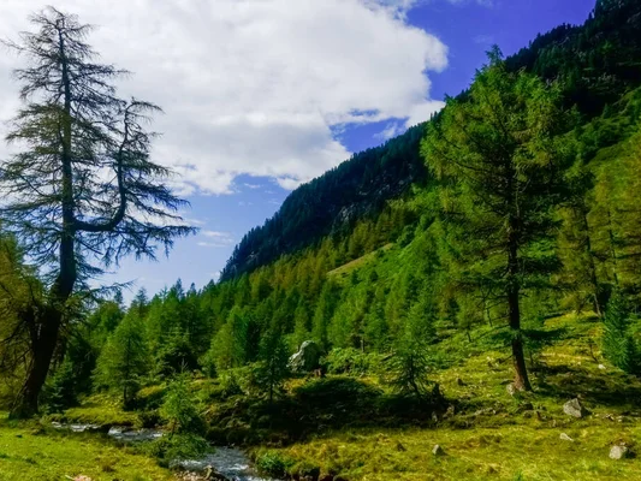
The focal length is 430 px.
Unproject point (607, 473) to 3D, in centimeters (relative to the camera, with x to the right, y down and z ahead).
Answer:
(753, 610, 1140)

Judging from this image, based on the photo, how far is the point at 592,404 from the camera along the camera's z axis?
18008 mm

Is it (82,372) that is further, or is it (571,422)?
(82,372)

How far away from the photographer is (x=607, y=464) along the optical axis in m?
11.9

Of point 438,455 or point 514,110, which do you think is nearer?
point 438,455

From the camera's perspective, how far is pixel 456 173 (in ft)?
65.6

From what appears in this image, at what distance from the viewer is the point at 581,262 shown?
143ft

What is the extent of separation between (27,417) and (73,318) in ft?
13.6

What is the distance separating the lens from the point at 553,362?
26780 millimetres

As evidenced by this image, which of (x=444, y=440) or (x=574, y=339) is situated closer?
(x=444, y=440)

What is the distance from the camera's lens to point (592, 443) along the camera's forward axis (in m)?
13.9

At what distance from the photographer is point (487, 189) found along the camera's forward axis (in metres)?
19.8

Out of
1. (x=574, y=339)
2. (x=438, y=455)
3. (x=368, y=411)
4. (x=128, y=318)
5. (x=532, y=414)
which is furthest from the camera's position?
(x=128, y=318)

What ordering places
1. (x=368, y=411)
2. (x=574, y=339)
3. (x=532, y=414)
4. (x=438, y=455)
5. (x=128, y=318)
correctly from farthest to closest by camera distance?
1. (x=128, y=318)
2. (x=574, y=339)
3. (x=368, y=411)
4. (x=532, y=414)
5. (x=438, y=455)

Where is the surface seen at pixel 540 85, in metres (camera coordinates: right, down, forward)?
(9.53, -6.69, 18.79)

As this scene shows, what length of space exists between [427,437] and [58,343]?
17269 millimetres

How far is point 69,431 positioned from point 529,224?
21216 millimetres

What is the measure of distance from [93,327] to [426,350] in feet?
55.3

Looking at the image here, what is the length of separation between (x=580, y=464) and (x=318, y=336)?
57496 millimetres

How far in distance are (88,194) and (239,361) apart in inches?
1626

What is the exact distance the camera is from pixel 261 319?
67624 millimetres

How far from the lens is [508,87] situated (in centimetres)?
2015

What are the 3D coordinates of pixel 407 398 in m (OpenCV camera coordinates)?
(4.57, 8.36, 22.76)
